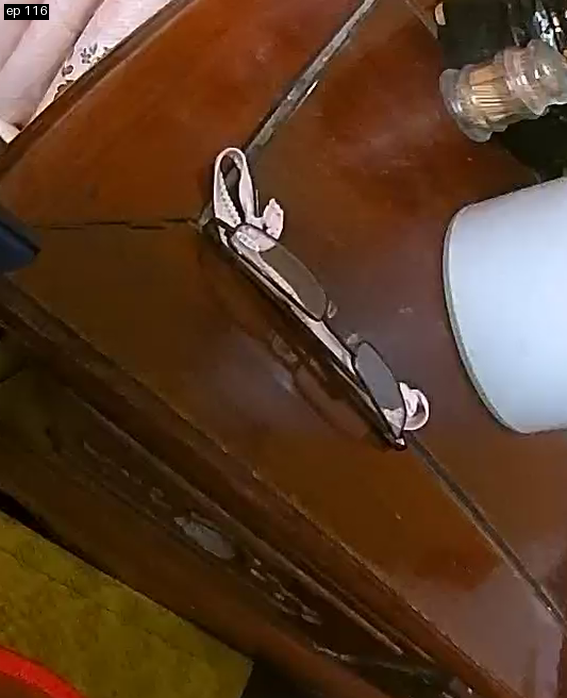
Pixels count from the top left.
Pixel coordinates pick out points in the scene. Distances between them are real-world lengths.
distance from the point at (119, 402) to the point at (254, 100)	0.15 meters.
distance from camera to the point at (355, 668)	0.47 meters.
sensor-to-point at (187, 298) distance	0.24 meters.
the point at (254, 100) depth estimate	0.28 meters.
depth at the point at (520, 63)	0.37 meters.
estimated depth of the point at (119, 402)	0.22 meters.
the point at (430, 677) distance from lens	0.39 meters.
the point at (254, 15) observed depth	0.30 meters.
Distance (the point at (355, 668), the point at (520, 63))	0.45 meters.
